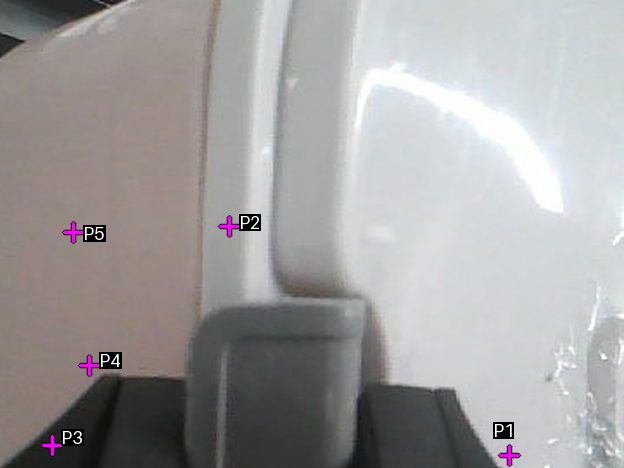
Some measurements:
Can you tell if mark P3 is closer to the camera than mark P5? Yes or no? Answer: Yes.
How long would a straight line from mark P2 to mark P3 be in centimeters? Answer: 3.9 cm.
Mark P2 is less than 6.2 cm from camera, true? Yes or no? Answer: No.
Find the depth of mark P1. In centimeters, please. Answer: 15.7 cm.
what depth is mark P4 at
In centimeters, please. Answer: 13.5 cm.
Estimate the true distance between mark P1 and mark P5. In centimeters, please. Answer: 8.7 cm.
